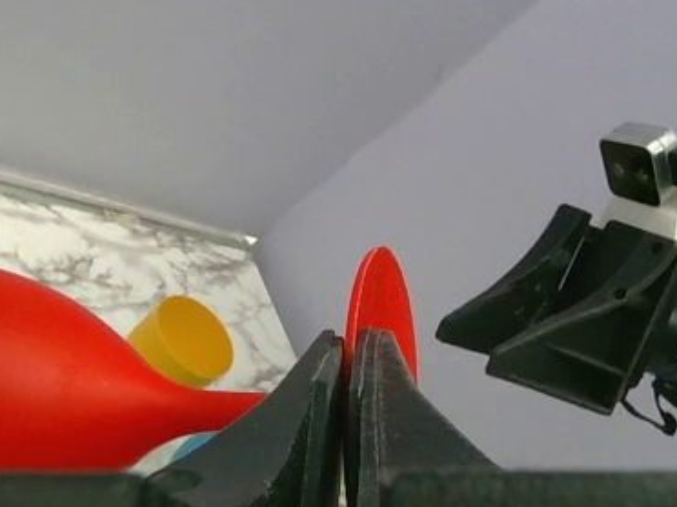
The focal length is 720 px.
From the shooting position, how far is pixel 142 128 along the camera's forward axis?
34.15 inches

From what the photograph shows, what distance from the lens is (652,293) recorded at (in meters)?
0.367

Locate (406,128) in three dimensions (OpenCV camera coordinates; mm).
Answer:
(101, -184, 1046)

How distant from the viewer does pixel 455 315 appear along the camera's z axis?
15.45 inches

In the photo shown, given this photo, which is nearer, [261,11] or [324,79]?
[261,11]

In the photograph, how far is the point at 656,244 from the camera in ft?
1.227

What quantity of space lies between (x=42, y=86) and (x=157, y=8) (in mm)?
146

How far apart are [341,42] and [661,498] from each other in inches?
35.12

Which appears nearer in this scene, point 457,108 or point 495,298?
point 495,298

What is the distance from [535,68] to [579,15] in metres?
0.086

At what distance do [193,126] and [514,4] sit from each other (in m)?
0.453

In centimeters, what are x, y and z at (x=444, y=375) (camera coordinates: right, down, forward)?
(14.3, 16.3, 94.8)

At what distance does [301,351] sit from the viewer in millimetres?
1071

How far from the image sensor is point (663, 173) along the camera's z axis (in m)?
0.396

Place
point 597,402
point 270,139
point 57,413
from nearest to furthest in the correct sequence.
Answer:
point 57,413, point 597,402, point 270,139

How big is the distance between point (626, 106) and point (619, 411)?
0.372 m

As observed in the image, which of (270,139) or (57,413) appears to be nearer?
(57,413)

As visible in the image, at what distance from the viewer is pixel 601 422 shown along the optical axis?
2.695 ft

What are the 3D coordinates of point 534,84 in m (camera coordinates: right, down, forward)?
(0.262, -0.226, 0.939)

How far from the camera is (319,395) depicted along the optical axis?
104 mm

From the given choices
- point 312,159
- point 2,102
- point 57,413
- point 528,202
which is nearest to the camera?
point 57,413

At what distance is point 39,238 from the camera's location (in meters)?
0.797

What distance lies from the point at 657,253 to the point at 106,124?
65.8 centimetres
